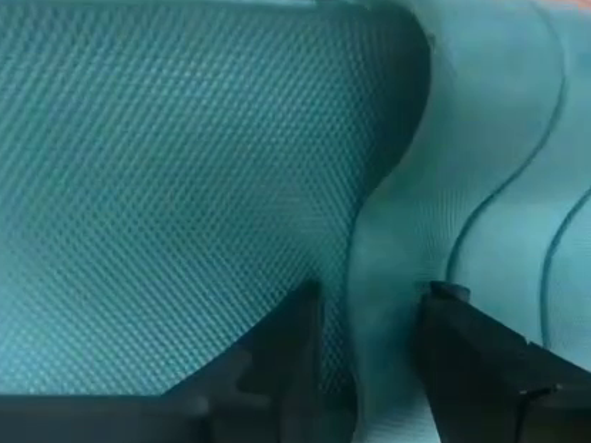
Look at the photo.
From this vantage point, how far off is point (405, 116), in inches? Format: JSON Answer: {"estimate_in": 3.9}
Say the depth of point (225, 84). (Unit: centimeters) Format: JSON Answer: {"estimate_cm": 9.0}
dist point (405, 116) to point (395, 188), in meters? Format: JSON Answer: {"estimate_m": 0.016}
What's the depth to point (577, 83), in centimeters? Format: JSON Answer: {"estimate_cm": 10.1}
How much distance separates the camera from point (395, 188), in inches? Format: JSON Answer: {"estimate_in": 3.9}
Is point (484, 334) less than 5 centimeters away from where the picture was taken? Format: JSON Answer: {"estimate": false}
